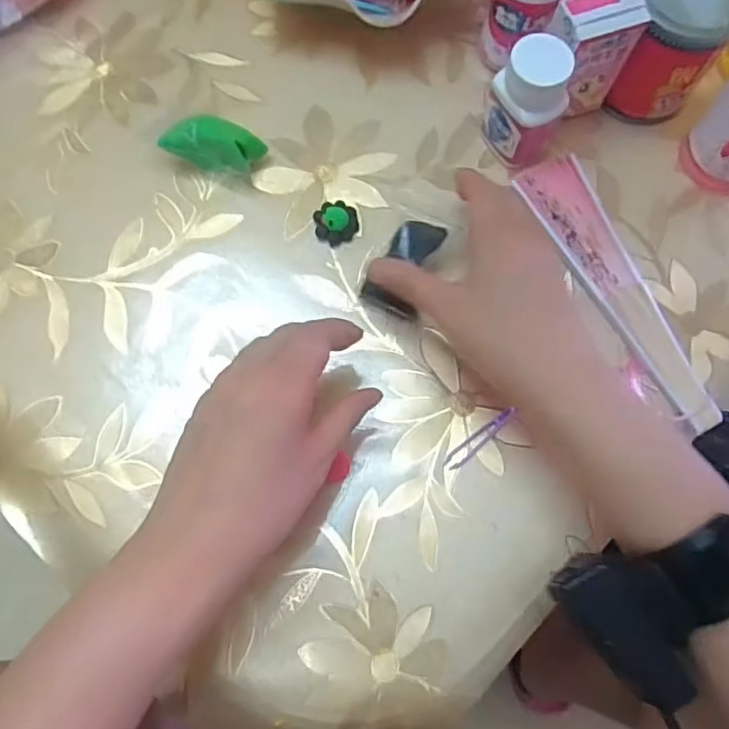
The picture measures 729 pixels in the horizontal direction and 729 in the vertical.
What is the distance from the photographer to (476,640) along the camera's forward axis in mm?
364

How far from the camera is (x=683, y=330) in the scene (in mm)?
415

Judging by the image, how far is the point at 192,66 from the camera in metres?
0.471

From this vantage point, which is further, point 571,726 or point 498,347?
point 571,726

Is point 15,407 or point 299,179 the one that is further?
point 299,179

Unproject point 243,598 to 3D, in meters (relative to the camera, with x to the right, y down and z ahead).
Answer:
(-0.073, 0.141, 0.369)

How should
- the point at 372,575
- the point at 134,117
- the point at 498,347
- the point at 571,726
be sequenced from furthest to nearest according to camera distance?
1. the point at 571,726
2. the point at 134,117
3. the point at 372,575
4. the point at 498,347

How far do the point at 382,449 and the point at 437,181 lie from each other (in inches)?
7.66

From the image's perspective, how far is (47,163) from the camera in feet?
1.476

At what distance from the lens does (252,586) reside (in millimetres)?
372

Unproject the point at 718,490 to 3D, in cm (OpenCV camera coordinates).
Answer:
(16.3, 5.8, 28.3)

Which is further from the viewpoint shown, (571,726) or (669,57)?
(571,726)

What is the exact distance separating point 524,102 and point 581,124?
82 millimetres

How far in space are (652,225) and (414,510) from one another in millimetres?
263

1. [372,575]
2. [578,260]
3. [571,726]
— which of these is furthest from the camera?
[571,726]

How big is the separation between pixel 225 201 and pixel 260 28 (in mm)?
153

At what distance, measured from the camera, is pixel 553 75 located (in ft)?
1.244

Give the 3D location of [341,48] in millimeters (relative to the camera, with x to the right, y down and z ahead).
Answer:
(-18, -246, 479)

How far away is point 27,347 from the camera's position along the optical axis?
16.21 inches

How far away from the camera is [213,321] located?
1.356 feet

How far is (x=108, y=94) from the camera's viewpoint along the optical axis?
464mm

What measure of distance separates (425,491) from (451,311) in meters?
0.116

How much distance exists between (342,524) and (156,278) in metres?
0.211
